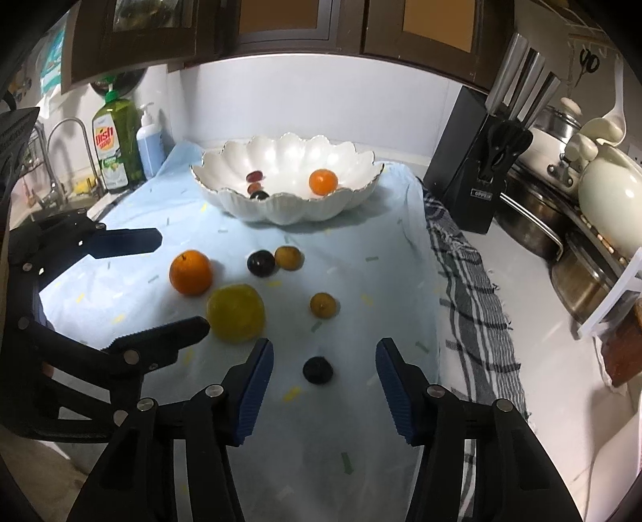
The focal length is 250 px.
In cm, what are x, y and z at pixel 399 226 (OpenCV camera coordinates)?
(10.4, -6.9, 32.8)

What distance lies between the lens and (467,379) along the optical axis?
0.17 meters

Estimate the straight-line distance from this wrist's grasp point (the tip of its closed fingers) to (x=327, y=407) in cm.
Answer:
6.2

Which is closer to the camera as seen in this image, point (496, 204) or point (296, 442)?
point (296, 442)

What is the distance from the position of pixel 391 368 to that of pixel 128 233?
169 mm

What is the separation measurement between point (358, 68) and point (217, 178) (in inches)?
12.69

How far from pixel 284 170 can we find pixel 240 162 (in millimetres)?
84

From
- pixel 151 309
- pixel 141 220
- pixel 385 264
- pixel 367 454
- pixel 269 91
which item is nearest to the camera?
pixel 367 454

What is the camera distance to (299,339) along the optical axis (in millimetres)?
195

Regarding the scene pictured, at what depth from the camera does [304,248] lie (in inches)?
10.81

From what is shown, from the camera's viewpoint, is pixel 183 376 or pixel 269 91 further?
pixel 269 91

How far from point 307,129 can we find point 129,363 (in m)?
0.49

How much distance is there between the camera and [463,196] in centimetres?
32.1

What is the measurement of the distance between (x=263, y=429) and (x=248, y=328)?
74 millimetres

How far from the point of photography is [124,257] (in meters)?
0.24

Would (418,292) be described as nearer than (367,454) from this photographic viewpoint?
No

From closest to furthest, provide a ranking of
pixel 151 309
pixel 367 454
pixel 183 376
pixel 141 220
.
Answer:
pixel 367 454
pixel 183 376
pixel 151 309
pixel 141 220

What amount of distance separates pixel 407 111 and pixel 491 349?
436 millimetres

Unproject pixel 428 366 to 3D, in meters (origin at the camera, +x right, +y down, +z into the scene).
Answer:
(0.081, 0.071, 0.174)

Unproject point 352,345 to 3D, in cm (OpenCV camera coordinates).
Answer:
(2.3, 5.6, 19.3)

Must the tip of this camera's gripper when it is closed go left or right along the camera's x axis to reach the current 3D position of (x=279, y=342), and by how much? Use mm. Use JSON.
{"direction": "left", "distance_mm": 37}

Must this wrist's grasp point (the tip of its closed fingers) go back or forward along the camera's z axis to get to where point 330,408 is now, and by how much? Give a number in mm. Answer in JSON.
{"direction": "forward", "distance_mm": 27}

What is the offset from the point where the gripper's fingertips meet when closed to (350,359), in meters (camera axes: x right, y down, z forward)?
(0.019, 0.029, 0.055)

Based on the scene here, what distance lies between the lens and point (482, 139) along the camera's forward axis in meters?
0.24

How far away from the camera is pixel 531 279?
285 mm

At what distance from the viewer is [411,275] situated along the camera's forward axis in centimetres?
24.6

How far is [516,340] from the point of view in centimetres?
20.5
